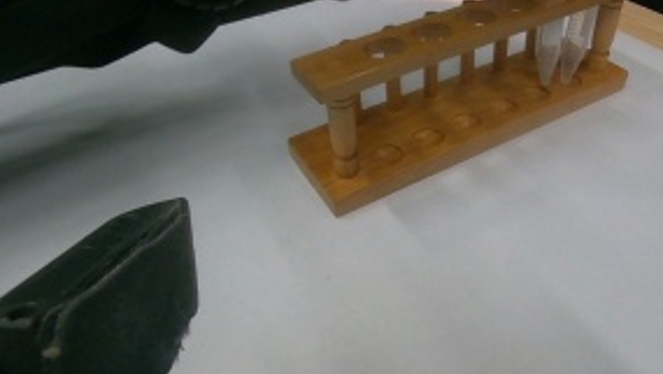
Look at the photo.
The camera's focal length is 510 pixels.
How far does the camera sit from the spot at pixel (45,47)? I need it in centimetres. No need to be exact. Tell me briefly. From the lens, the spot at pixel (45,47) is about 29 cm away.
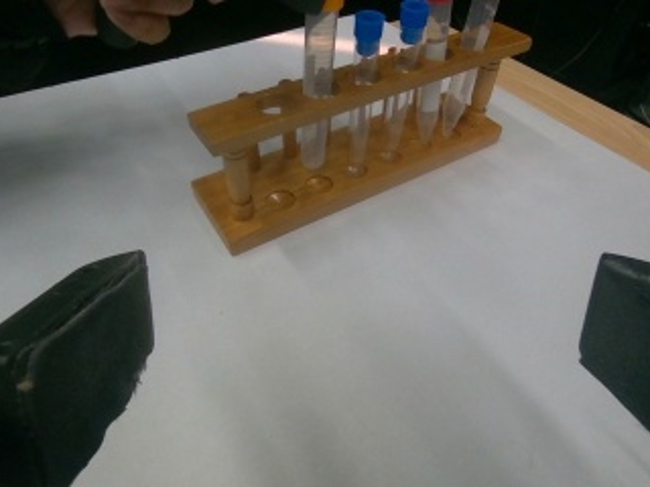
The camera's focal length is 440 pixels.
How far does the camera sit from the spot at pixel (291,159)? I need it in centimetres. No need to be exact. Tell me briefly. From the lens, the spot at pixel (291,159) is about 33 cm away.
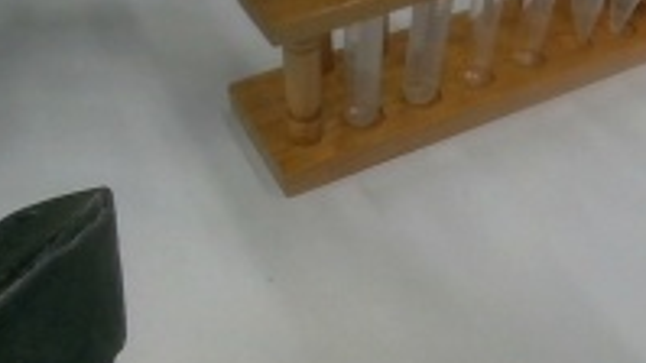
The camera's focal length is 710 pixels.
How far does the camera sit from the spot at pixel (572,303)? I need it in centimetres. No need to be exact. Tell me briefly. From the lens, the spot at pixel (572,303) is about 26 cm away.
